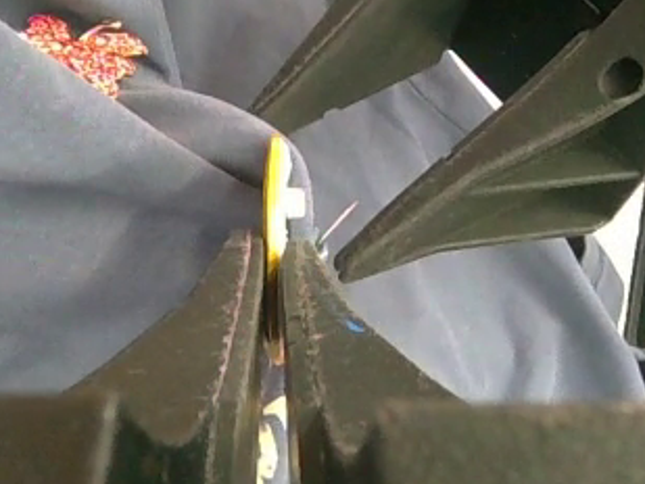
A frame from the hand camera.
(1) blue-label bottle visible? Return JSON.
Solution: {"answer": false}
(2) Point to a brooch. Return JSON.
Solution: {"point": [278, 192]}
